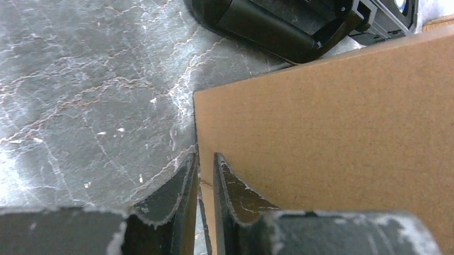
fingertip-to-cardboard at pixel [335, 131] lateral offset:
Right by 43 millimeters
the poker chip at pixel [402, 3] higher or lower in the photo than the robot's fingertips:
Higher
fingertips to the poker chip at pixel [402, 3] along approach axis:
168 millimeters
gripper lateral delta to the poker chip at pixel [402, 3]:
Right by 188 millimeters
